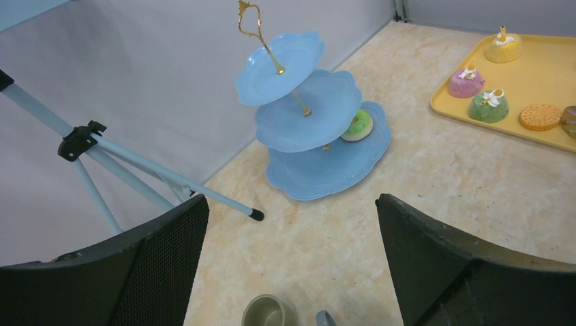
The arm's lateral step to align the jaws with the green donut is 0.125 m to the right.
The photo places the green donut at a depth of 0.558 m.
